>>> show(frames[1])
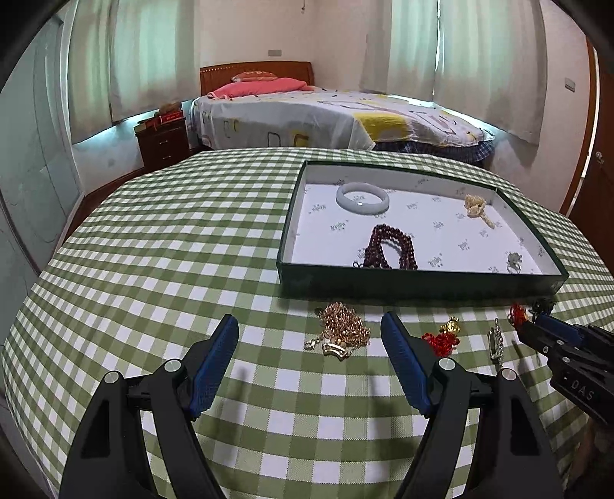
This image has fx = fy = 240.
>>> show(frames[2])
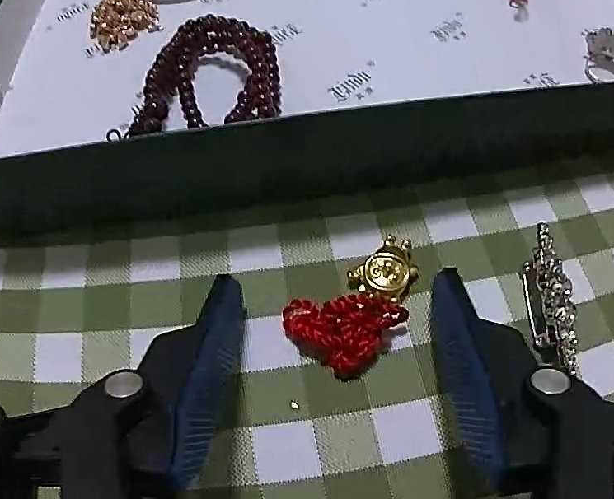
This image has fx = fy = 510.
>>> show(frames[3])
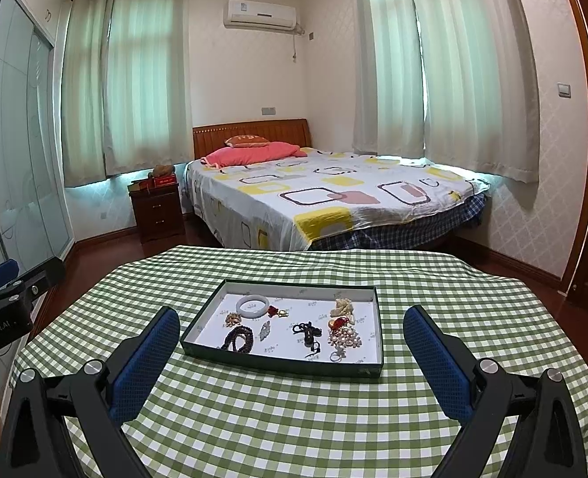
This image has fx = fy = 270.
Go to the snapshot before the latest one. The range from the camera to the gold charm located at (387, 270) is 136 mm.
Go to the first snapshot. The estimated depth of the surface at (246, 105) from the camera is 961 mm.
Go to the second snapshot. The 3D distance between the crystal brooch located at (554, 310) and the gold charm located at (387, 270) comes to 48 mm.
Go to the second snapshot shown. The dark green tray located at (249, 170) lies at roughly 135 mm from the camera.
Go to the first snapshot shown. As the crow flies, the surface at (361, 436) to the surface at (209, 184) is 384 mm.
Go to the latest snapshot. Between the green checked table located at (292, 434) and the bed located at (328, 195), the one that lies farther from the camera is the bed.
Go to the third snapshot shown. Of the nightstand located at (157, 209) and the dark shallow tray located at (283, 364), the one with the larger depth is the nightstand.
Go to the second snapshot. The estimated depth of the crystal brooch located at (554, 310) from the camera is 124 mm.
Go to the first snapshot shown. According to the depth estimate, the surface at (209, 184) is 348 mm from the camera.
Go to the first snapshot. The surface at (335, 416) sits 116 mm from the camera.
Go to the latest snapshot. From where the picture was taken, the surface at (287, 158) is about 2487 mm away.
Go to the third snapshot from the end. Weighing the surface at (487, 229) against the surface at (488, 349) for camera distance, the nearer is the surface at (488, 349).
